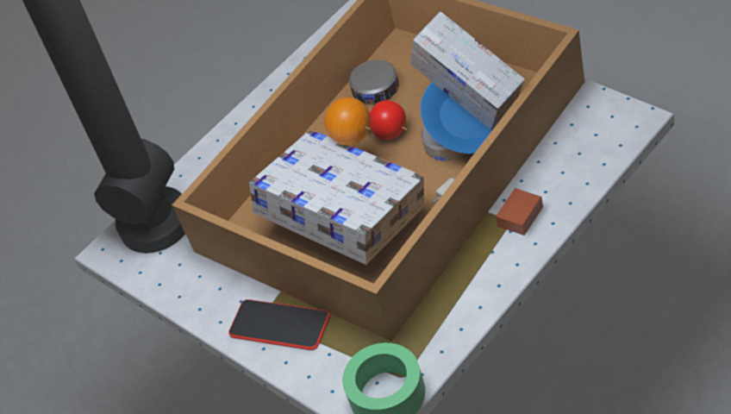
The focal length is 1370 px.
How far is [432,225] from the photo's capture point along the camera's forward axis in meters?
2.047

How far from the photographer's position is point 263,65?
11.554 ft

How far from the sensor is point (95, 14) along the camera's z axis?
12.481ft

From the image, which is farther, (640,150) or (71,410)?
(71,410)

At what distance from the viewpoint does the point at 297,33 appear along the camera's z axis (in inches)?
140.81

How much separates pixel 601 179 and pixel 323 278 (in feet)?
1.595

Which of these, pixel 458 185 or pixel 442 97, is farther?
pixel 442 97

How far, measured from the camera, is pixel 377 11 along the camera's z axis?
2.452 metres

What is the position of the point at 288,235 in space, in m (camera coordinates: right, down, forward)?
(-0.126, 0.046, 2.240)

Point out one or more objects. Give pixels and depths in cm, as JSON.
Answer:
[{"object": "can", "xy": [373, 82], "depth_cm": 238.5}]

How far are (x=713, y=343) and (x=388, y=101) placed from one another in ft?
2.897

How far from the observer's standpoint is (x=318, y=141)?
2224mm

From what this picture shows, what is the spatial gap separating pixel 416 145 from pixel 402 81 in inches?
6.37

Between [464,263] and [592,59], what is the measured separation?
1.306 metres

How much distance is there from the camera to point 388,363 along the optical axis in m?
2.008

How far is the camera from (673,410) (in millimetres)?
2626

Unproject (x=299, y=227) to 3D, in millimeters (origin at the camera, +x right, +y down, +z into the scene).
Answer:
(-103, 32, 2141)
